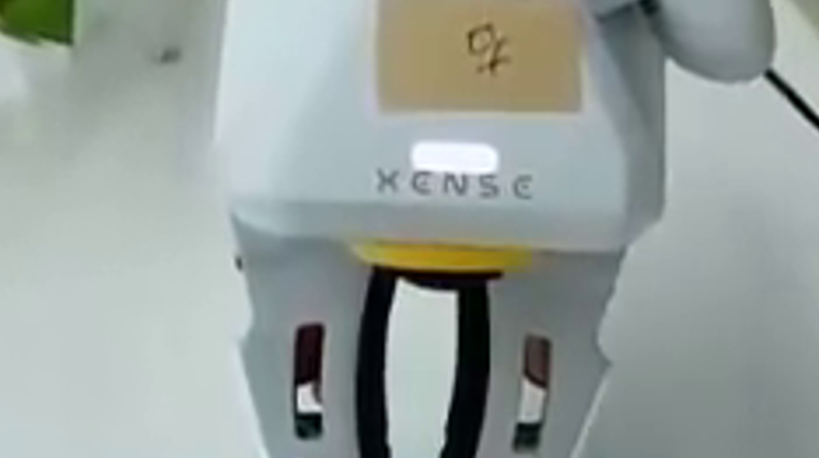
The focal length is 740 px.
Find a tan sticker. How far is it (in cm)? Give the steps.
Pixel: (449, 47)
Opposite edges: (376, 52), (579, 52)
Apparent size = 579 - 376 = 203 px
Physical size ~ 2.6 cm
Distance from the camera = focal length * physical size / apparent size = 740 * 2.6 / 203 = 9.5 cm
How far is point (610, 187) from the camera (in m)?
0.091
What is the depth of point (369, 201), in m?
0.093
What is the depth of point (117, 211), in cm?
41.6
